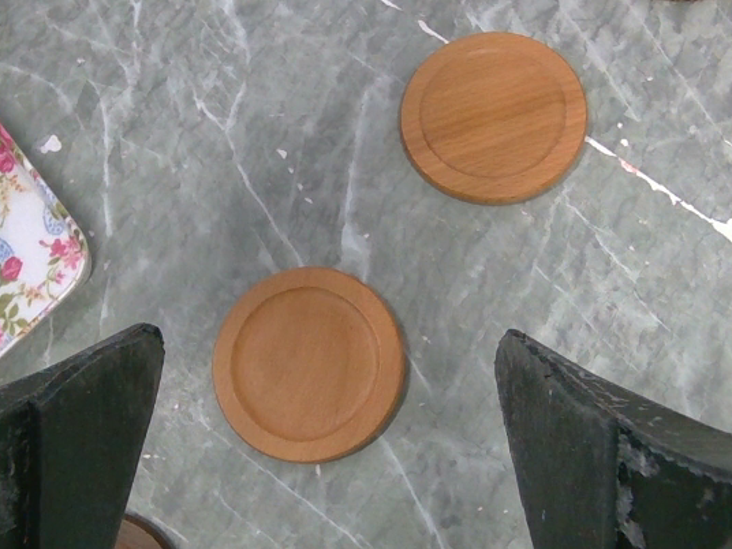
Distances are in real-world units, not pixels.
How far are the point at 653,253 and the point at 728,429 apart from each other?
0.080 metres

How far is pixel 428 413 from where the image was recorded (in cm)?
26.8

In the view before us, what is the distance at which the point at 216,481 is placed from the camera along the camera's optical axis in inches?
10.75

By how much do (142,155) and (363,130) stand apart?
122mm

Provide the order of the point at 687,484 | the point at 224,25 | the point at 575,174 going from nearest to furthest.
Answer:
the point at 687,484
the point at 575,174
the point at 224,25

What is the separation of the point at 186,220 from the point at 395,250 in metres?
0.110

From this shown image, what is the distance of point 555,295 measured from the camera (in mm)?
272

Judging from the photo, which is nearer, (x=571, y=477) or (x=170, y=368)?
(x=571, y=477)

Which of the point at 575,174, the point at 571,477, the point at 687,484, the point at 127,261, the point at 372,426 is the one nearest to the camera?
the point at 687,484

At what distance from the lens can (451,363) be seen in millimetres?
271

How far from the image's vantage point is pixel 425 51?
308 millimetres

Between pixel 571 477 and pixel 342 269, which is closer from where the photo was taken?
pixel 571 477

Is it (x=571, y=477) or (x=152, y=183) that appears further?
(x=152, y=183)

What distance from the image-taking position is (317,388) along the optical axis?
0.887 feet

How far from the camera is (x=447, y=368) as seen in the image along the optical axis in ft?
0.889

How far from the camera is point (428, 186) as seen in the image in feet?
0.955

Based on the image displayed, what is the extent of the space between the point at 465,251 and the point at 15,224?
24.0 cm

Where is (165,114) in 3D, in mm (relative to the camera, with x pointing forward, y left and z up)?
(320, 110, 88)

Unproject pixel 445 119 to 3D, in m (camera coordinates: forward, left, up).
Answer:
(0.291, -0.039, 0.076)

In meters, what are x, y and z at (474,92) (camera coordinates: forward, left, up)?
(0.292, -0.054, 0.090)

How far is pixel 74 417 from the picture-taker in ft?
0.336

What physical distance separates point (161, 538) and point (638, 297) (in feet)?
0.799

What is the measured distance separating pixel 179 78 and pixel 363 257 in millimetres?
149
